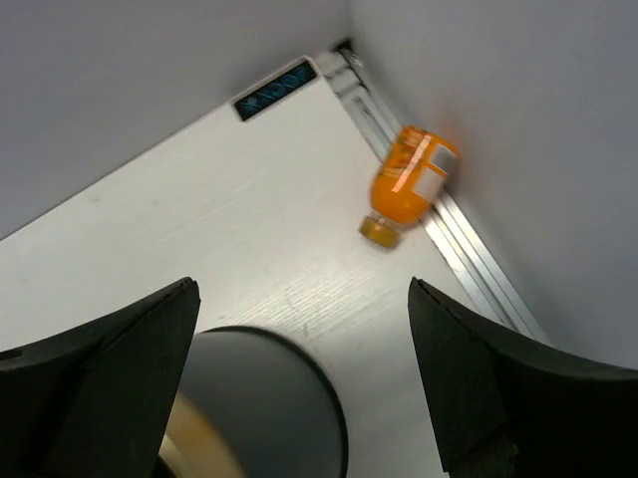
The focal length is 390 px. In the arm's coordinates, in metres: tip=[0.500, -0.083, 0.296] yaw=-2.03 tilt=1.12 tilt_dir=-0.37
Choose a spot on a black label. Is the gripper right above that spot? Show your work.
Black label: pixel (300, 75)
Going straight down, the gripper lands at: (357, 318)
Gap right in the picture ≈ -0.066 m
Gap up in the picture ≈ 0.293 m
Picture right, in the arm's axes = (cos(yaw), sin(yaw)) = (cos(-2.03), sin(-2.03)) = (-0.443, -0.896)
Picture up, in the arm's axes = (-sin(yaw), cos(yaw)) = (0.896, -0.443)
Move = gap right × picture right + gap up × picture up = -0.066 × (-0.443, -0.896) + 0.293 × (0.896, -0.443) = (0.292, -0.071) m
Goal = tip + move = (0.500, -0.083) + (0.292, -0.071) = (0.792, -0.154) m
Distance to move = √(0.292² + (-0.071)²) = 0.301 m
Lined up (within 0.02 m)? 0.301 ≥ 0.02, so no
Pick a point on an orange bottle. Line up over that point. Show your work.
Orange bottle: pixel (411, 178)
Going straight down, the gripper lands at: (357, 318)
Gap right in the picture ≈ 0.057 m
Gap up in the picture ≈ 0.128 m
Picture right, in the arm's axes = (cos(yaw), sin(yaw)) = (cos(-2.03), sin(-2.03)) = (-0.443, -0.896)
Picture up, in the arm's axes = (-sin(yaw), cos(yaw)) = (0.896, -0.443)
Move = gap right × picture right + gap up × picture up = 0.057 × (-0.443, -0.896) + 0.128 × (0.896, -0.443) = (0.089, -0.108) m
Goal = tip + move = (0.500, -0.083) + (0.089, -0.108) = (0.589, -0.191) m
Distance to move = √(0.089² + (-0.108)²) = 0.140 m
Already lined up (within 0.02 m)? 0.140 ≥ 0.02, so no
